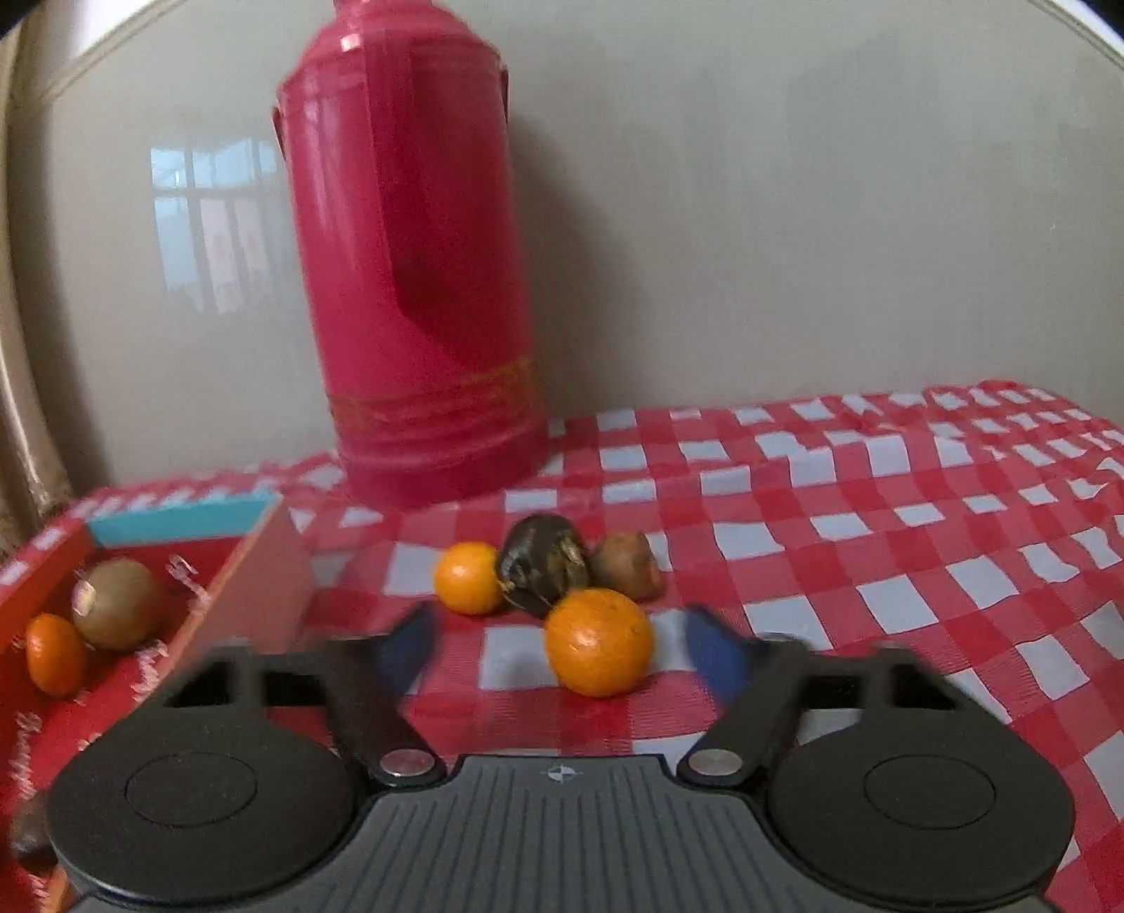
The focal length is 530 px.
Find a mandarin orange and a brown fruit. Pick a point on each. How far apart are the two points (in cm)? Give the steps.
Mandarin orange: pixel (599, 643), depth ≈ 16.7 cm
Brown fruit: pixel (626, 566), depth ≈ 21.4 cm
Gap in the image plane ≈ 2.3 cm
Depth gap = 21.4 − 16.7 = 4.7 cm
Straight-line distance = √(gap in the image plane² + depth gap²) = √(2.3² + 4.7²) = 5.2 cm
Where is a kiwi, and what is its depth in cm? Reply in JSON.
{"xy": [118, 605], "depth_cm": 18.9}
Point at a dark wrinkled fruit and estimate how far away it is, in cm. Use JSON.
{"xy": [543, 573], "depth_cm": 20.6}
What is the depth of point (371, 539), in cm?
28.3
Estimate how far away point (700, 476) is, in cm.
29.3
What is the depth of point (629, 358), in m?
0.43
